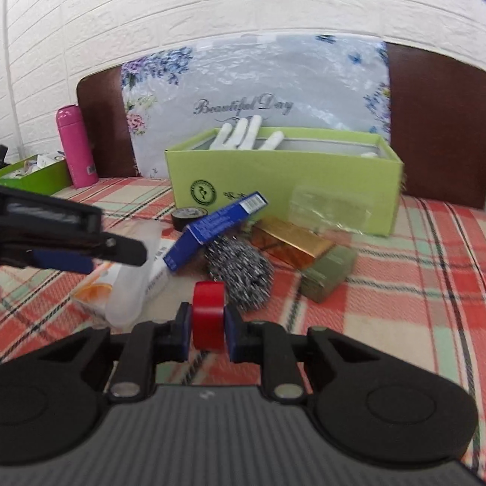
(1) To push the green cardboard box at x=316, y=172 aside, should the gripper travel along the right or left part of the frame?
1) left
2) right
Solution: 2)
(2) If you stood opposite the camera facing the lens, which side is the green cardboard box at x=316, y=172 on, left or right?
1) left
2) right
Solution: 1)
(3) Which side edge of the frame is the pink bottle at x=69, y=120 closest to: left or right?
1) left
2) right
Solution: 1)
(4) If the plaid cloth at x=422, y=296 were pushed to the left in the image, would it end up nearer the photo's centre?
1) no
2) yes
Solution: 2)
